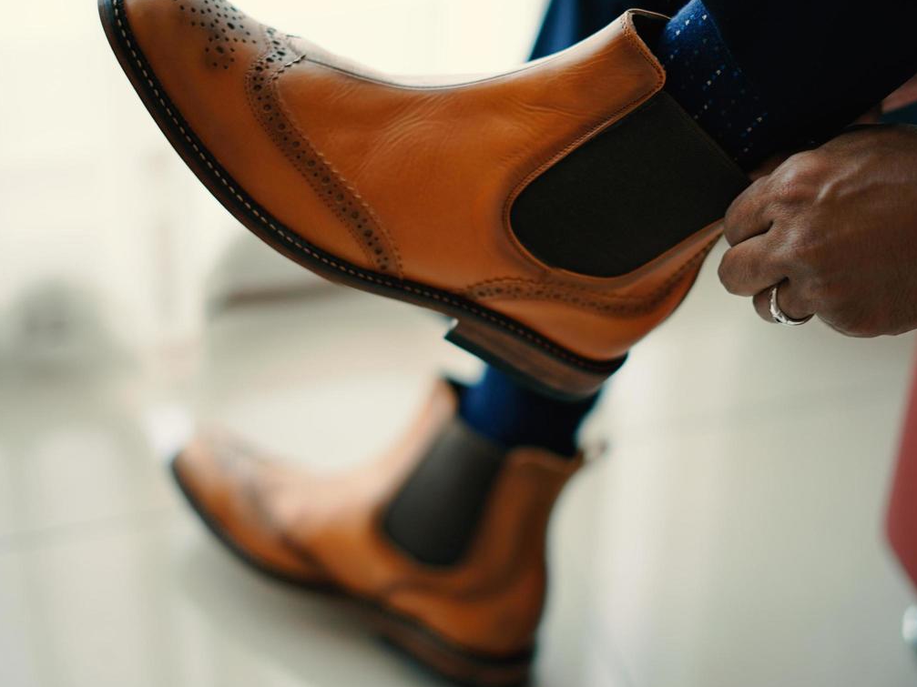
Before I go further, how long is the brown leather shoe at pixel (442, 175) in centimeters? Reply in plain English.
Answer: Around 27.3 centimeters long.
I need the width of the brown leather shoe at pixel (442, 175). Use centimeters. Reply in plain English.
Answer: Just about 10.4 centimeters.
